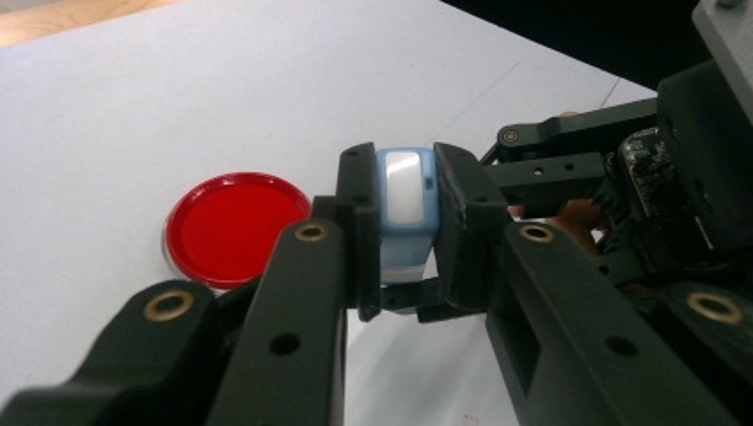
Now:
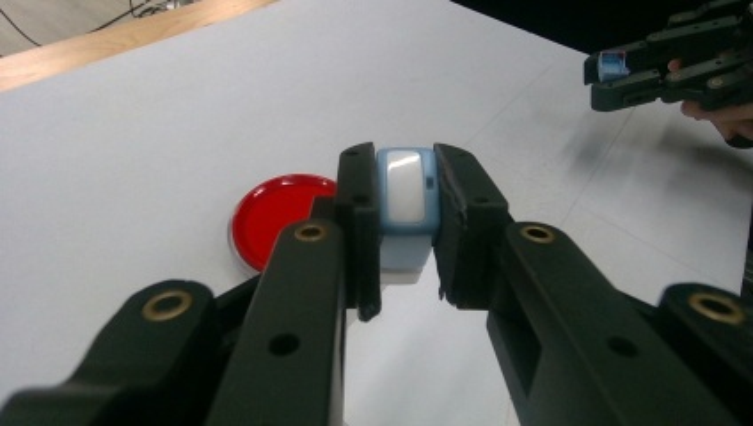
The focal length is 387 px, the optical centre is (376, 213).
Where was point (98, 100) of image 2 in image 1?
[22, 85]
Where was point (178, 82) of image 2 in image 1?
[119, 68]
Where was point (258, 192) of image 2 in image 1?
[198, 192]
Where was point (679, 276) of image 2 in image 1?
hidden
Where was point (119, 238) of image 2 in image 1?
[35, 243]
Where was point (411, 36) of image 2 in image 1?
[378, 26]
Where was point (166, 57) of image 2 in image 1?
[106, 41]
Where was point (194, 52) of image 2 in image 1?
[140, 36]
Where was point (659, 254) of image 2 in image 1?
hidden
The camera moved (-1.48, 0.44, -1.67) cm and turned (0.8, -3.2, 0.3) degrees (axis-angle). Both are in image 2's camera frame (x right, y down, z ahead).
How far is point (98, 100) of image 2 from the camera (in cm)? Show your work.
In image 1: (22, 85)
Lens distortion: small
Corrected for the turn = (22, 85) rotated by (-0.8, 3.2, -0.3) degrees = (61, 99)
Shift in x = 61 - 98 = -37 px
Pixels from centre = 61 - 376 = -315 px
Depth = (focal length * move right - pixels from centre * move ahead) / shift = (387 * (-1.48) - (-315) * (-1.67)) / (-37) = (-572.76 - 526.05) / (-37) = -1098.81 / (-37) = 29.7 cm
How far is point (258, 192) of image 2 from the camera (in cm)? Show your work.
In image 1: (198, 192)
Lens distortion: small
Corrected for the turn = (198, 192) rotated by (-0.8, 3.2, -0.3) degrees = (224, 199)
Shift in x = 224 - 258 = -34 px
Pixels from centre = 224 - 376 = -152 px
Depth = (focal length * move right - pixels from centre * move ahead) / shift = (387 * (-1.48) - (-152) * (-1.67)) / (-34) = (-572.76 - 253.84) / (-34) = -826.6 / (-34) = 24.3 cm
